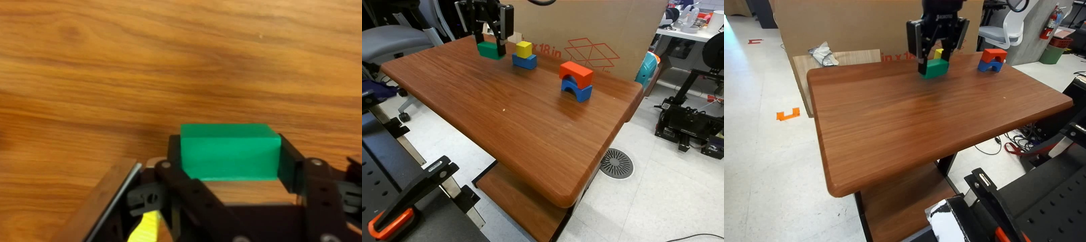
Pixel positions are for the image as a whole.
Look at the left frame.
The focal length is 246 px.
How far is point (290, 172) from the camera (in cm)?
13.4
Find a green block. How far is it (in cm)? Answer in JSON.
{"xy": [229, 156], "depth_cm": 14.6}
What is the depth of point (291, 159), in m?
0.134
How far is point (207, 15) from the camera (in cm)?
17.8
